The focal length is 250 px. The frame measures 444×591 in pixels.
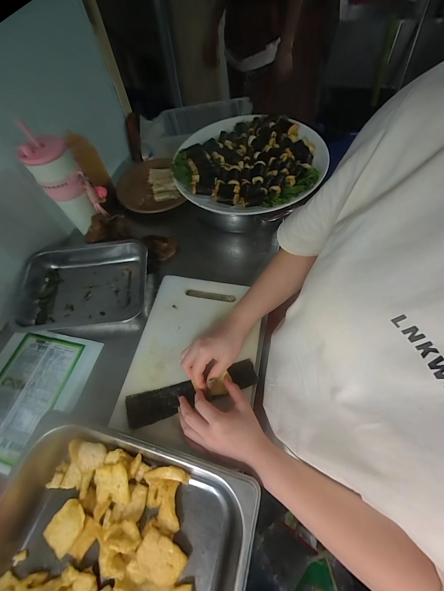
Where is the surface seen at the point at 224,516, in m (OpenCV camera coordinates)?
(0.004, 0.303, 0.341)

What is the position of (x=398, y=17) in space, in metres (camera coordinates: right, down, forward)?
(0.885, -1.392, 1.234)

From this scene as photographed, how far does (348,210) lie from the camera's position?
21.6 centimetres

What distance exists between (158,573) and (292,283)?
1.380ft

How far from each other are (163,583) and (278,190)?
639 millimetres

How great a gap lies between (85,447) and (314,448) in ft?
1.095

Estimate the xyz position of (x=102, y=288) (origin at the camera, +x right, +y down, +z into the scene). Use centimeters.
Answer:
(-25.9, -1.6, 53.5)

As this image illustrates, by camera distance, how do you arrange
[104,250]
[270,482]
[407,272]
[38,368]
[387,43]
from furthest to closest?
1. [387,43]
2. [104,250]
3. [38,368]
4. [270,482]
5. [407,272]

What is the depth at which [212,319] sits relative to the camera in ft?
1.560

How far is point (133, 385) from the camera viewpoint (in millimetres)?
420

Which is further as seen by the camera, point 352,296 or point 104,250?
point 104,250

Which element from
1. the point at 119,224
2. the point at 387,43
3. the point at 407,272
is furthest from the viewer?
the point at 387,43

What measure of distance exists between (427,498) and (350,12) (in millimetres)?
2223

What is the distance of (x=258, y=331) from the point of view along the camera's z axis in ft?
1.467

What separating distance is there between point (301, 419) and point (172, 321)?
0.286 m

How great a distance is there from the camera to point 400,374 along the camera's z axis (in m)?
0.171

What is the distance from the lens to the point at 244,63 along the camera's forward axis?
1.142m

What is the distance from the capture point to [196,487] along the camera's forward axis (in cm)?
35.9

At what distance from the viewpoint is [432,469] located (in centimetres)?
14.6

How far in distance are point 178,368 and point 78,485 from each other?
0.215 m

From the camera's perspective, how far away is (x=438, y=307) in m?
0.147

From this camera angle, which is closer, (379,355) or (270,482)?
(379,355)
